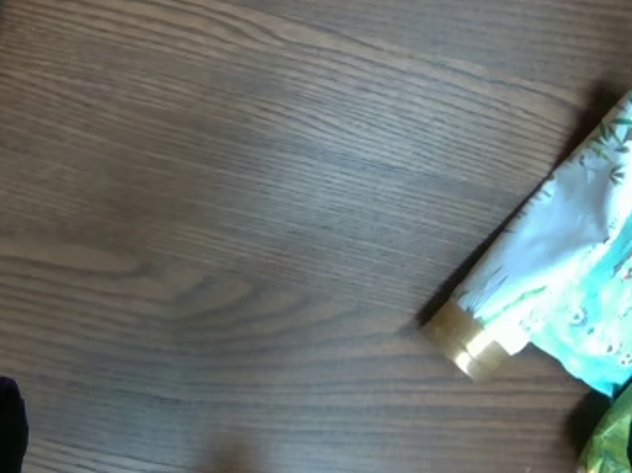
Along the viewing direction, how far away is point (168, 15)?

13.3 inches.

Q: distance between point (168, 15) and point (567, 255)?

10.6 inches.

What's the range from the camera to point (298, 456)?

14.6 inches.

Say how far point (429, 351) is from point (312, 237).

4.1 inches.

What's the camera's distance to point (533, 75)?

14.2 inches.

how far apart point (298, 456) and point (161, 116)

8.9 inches.

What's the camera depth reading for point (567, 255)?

12.6 inches.

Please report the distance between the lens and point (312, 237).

14.1 inches.

